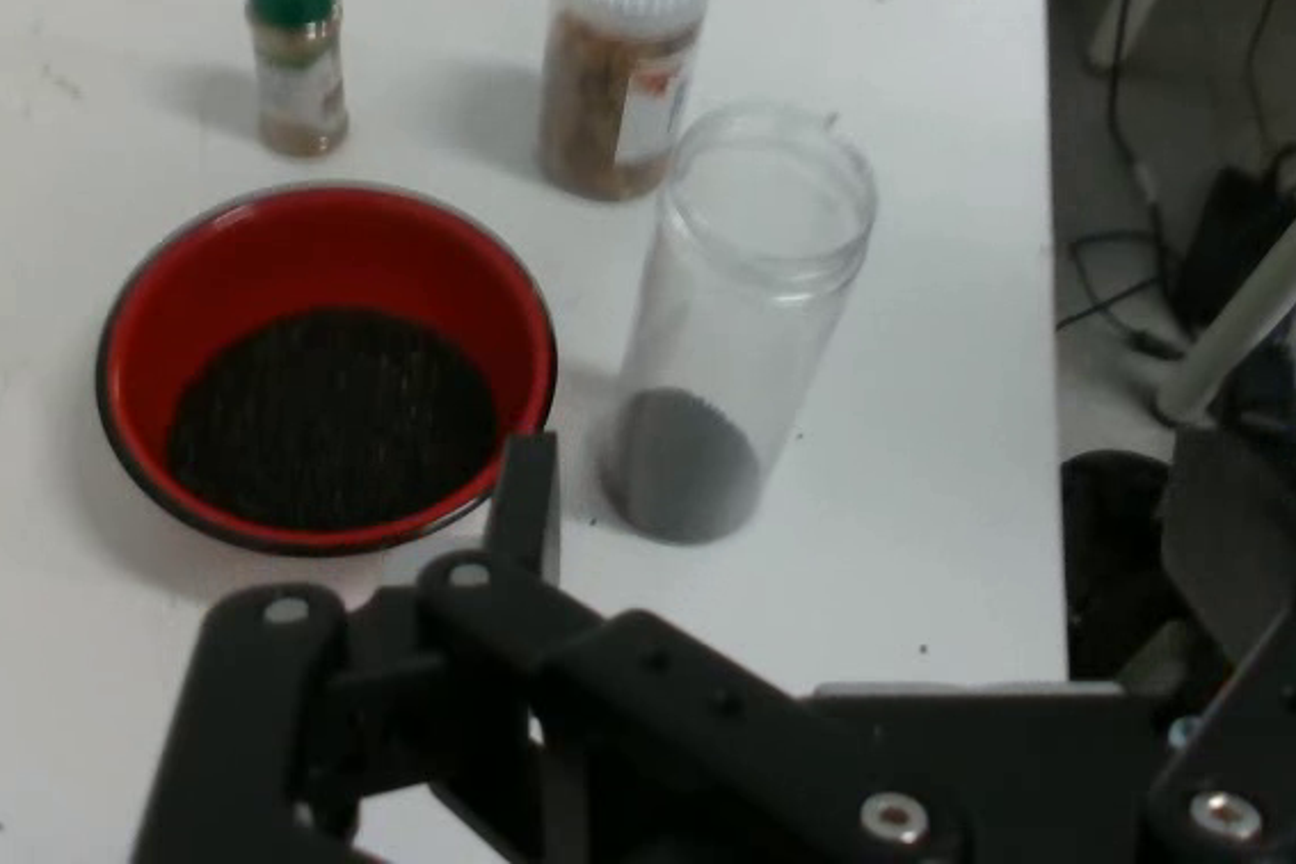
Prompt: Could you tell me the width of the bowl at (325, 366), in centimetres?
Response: About 15.5 cm, judging by the image.

